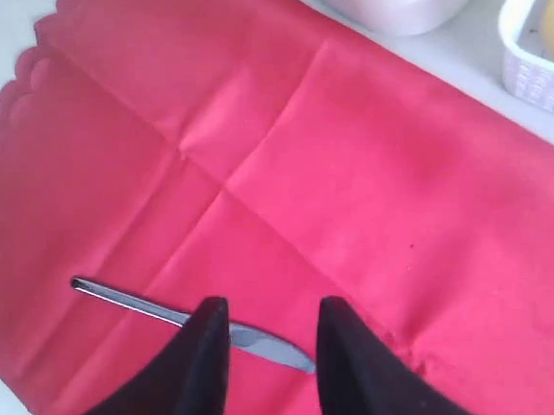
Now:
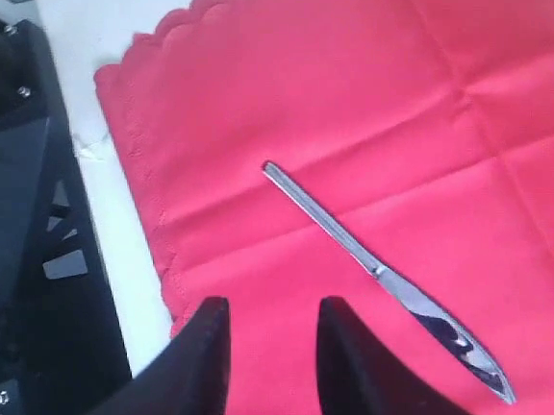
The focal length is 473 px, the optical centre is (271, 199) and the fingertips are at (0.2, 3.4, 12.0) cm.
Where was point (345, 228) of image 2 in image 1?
[151, 301]
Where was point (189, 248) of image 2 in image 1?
[46, 384]
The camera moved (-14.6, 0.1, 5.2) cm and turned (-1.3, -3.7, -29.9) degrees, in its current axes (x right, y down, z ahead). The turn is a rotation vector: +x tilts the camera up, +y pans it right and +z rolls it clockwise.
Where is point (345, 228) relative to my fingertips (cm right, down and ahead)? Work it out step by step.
Same point in image 1: (151, 301)
Lens distortion: small
Corrected for the turn = (151, 301) rotated by (1.3, 3.7, 29.9) degrees = (151, 225)
Shift in x = 151 - 345 = -194 px
Pixels from centre = 151 - 271 = -120 px
Depth = (focal length * move right - pixels from centre * move ahead) / shift = (473 * (-14.6) - (-120) * 5.2) / (-194) = (-6905.8 - (-624)) / (-194) = -6281.8 / (-194) = 32.4 cm
Right of the camera = (x - centre x) * depth / focal length = (345 - 271) * 32.4 / 473 = 5.1 cm
Down from the camera = (y - centre y) * depth / focal length = (228 - 199) * 32.4 / 473 = 2.0 cm
From the fingertips = (right, down, depth) - fingertips = (5.1, 2.0, 32.4) - (0.2, 3.4, 12.0) = (4.9, -1.4, 20.4) cm
Between the fingers? no
